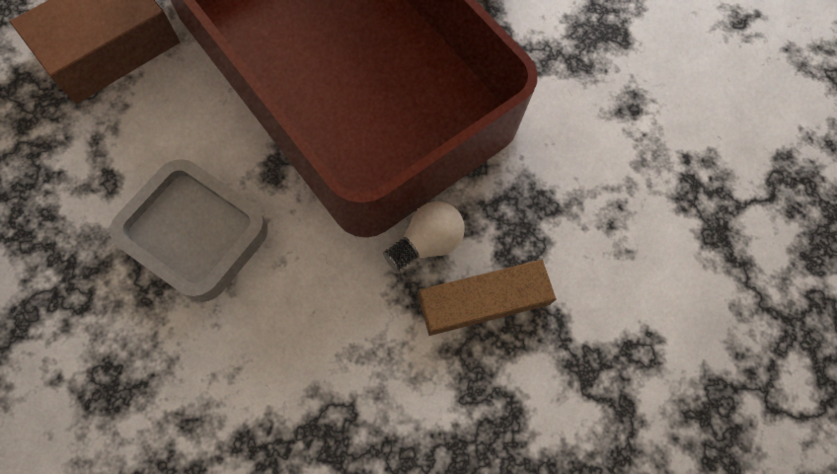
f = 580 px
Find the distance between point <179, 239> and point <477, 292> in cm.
19
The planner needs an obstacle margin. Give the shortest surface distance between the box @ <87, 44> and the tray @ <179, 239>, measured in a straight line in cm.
9
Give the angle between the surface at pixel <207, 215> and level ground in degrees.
0
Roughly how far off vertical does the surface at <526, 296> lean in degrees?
90
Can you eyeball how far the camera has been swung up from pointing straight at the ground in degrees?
19
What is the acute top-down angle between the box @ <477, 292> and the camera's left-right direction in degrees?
15
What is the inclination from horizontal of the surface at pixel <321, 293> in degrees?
0
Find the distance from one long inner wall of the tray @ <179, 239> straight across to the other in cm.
5
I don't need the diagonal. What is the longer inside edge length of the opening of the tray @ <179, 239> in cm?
7
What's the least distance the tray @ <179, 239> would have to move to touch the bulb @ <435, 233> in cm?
8
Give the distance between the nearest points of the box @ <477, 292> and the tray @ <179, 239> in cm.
11
